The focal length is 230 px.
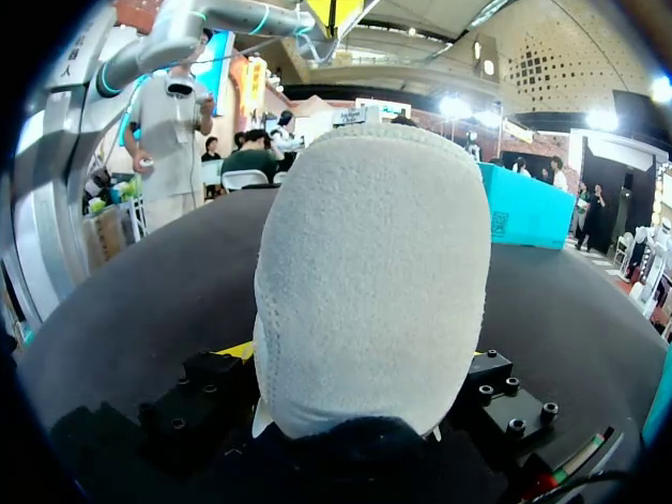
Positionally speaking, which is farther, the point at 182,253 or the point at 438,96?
the point at 438,96

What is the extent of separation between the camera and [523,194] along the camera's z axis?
29.8 centimetres

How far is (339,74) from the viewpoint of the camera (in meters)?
4.927

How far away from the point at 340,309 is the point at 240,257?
9.66 inches

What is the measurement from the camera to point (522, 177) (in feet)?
0.933

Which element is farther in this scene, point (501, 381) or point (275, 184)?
point (275, 184)

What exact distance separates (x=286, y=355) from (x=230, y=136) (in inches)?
182.02

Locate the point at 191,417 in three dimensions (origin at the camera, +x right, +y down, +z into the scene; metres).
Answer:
(-0.043, 0.046, 0.041)

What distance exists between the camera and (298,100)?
5437mm

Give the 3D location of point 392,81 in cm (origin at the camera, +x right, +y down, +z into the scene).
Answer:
(144.4, -468.3, 473.8)

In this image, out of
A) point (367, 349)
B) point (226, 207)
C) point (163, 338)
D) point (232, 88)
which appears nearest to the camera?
point (367, 349)

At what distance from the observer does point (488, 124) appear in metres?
4.085

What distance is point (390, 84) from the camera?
4.789 meters

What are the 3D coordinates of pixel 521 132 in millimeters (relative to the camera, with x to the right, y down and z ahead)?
(4536, -3077, 3562)

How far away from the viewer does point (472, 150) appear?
11.022ft

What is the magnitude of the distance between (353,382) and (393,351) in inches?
0.50

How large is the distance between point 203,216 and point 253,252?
268 millimetres

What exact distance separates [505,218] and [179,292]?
0.497m

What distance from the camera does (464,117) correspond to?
4.398 metres

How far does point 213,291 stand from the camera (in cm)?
19.3

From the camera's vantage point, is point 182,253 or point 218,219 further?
point 218,219

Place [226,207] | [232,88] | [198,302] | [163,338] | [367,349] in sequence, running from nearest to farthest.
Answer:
[367,349]
[163,338]
[198,302]
[226,207]
[232,88]

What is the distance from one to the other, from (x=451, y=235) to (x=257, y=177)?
1746 millimetres
